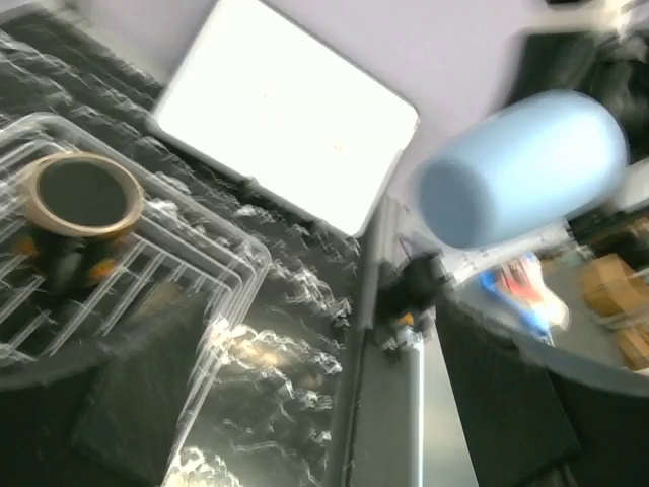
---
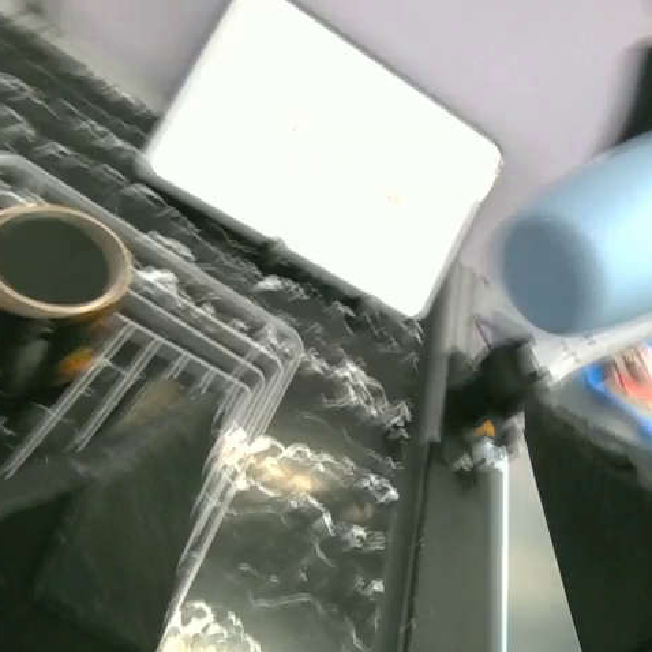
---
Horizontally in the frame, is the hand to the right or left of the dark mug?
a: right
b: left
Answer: a: right
